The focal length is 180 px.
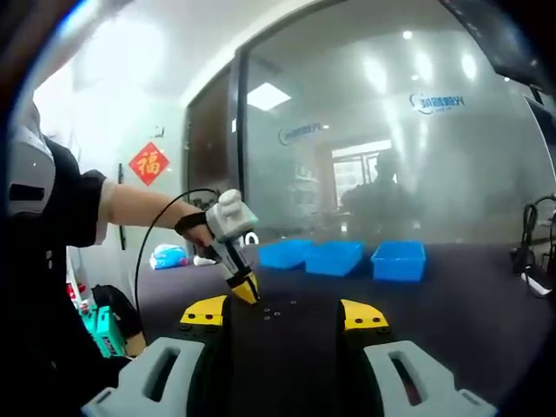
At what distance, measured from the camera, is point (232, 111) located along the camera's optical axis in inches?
41.13

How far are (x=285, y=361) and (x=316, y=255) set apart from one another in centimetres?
29.7

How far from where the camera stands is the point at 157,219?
24.8cm

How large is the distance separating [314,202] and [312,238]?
16.1 cm

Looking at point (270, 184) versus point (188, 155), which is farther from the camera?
point (188, 155)

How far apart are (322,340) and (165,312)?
0.898ft

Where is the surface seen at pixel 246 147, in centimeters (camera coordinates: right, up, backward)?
(-24.9, 40.3, -104.4)

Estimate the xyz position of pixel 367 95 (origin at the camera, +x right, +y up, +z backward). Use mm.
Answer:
(330, 484, -590)

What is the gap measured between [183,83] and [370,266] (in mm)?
2486

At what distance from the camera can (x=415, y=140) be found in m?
0.509

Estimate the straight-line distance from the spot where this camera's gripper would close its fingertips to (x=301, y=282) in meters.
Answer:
0.286

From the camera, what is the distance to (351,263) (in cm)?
42.3

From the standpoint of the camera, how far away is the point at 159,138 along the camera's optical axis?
4.676ft

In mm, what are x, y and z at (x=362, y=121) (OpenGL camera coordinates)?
(300, 369, -624)

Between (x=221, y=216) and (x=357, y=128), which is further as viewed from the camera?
(x=357, y=128)

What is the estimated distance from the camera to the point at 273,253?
0.528 meters

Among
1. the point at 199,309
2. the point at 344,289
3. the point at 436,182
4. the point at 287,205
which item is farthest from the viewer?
the point at 287,205

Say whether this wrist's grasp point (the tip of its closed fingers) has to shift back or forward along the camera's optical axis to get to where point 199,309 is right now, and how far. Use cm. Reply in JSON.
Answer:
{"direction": "back", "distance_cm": 4.5}

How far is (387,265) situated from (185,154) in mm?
1981

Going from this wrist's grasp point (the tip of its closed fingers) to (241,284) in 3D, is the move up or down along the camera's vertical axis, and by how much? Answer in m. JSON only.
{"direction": "down", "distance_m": 0.064}

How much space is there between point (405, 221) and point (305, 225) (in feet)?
1.433

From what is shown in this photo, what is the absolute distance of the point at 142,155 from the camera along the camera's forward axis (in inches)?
51.77

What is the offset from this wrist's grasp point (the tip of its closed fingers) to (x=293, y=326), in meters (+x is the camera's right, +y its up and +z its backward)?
(-0.003, -0.105, -0.100)

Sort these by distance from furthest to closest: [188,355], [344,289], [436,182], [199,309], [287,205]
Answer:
[287,205] > [436,182] > [344,289] > [199,309] > [188,355]

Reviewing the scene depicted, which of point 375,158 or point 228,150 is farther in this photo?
point 228,150

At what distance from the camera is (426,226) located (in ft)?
1.691

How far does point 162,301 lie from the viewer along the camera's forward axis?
28.6 cm
